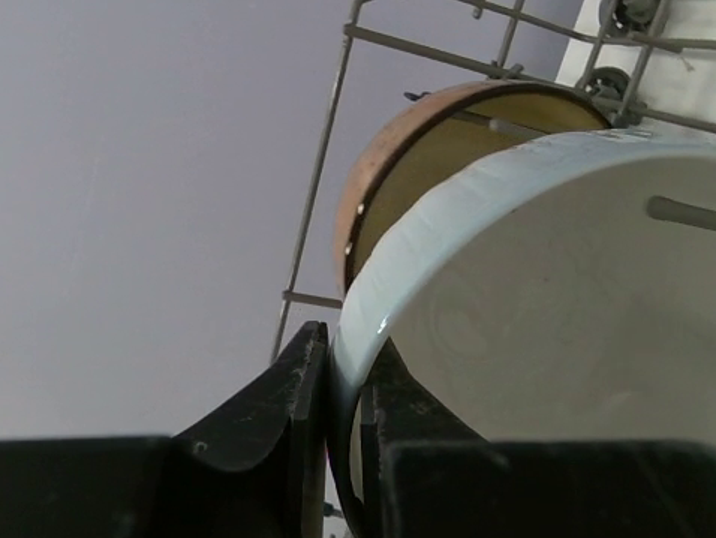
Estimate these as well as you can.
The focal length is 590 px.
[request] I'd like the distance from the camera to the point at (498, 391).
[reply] 6.6 inches
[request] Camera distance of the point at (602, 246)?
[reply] 5.8 inches
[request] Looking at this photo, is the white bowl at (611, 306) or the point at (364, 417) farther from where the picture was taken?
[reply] the white bowl at (611, 306)
